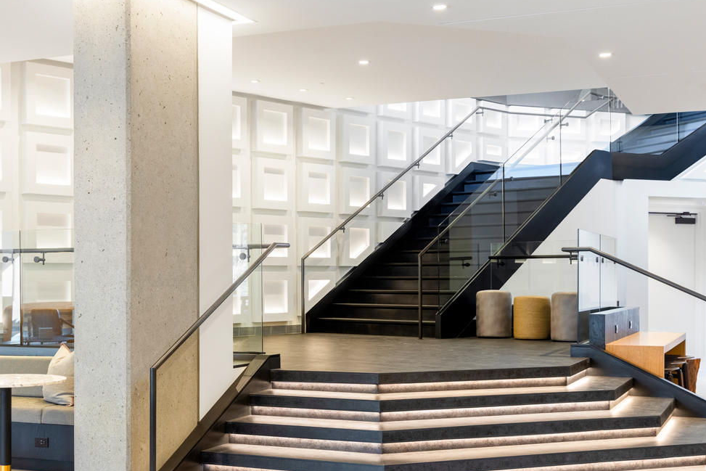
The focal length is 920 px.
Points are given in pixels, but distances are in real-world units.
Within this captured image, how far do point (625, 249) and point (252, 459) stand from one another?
8633 mm

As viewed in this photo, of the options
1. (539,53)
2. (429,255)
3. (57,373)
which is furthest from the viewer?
(429,255)

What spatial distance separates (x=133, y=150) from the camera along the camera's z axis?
549 centimetres

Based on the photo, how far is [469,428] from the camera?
6.19m

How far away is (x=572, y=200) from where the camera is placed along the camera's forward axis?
1204 centimetres

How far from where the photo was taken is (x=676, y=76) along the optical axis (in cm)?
879

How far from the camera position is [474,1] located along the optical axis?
20.3 ft

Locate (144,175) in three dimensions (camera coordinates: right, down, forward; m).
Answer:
(-1.29, -0.37, 5.59)

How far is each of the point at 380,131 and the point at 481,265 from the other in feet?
8.27

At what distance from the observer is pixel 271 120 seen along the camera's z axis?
419 inches

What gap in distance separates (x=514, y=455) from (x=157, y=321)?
2476 millimetres

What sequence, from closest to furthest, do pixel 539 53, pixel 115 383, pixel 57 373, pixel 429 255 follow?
1. pixel 115 383
2. pixel 57 373
3. pixel 539 53
4. pixel 429 255

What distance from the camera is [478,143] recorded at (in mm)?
13144

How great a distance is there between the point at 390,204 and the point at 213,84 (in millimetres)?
5888

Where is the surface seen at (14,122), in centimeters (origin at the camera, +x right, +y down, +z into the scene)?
(-318, -107, 850)

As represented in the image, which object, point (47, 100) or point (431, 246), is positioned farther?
point (431, 246)

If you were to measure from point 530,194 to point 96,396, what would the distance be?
721cm

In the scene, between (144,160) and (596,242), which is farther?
(596,242)

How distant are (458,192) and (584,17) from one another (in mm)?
6346

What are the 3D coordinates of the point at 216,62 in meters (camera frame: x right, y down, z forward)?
(-0.96, -1.21, 6.41)

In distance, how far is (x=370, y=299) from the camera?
444 inches

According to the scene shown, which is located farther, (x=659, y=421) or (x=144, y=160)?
(x=659, y=421)

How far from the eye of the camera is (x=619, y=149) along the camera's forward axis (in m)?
13.1
